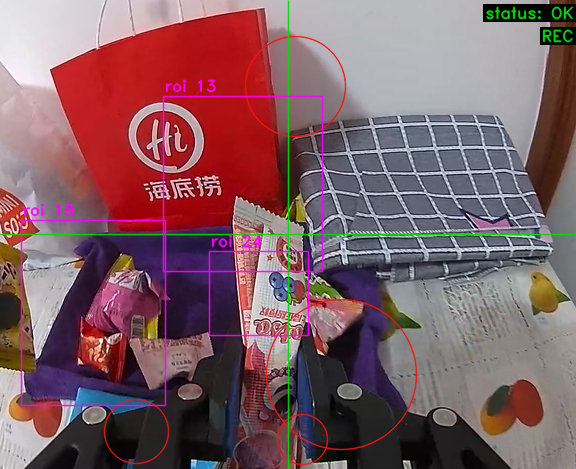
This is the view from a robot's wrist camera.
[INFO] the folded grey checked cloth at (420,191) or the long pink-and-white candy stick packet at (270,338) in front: The long pink-and-white candy stick packet
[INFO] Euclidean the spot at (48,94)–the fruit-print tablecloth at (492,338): 671mm
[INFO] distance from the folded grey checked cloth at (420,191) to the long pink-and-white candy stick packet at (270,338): 321mm
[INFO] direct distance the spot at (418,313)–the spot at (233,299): 195mm
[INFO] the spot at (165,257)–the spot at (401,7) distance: 449mm
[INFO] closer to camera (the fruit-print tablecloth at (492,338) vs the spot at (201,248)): The fruit-print tablecloth at (492,338)
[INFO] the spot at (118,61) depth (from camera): 235mm
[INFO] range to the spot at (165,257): 374mm
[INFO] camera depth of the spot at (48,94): 342mm
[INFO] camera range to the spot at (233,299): 323mm
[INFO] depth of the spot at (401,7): 309mm
